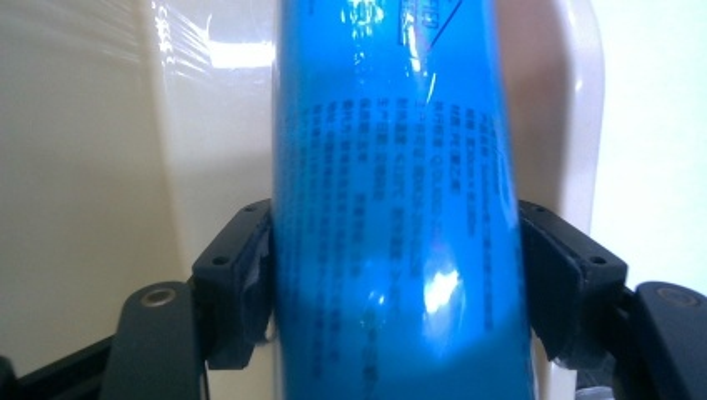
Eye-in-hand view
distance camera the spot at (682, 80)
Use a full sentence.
The distance from the camera to the spot at (682, 80) is 0.258 meters.
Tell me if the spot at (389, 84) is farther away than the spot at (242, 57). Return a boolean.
False
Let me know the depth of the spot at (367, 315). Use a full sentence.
Seen from the camera, the spot at (367, 315) lies at a depth of 0.066 meters.
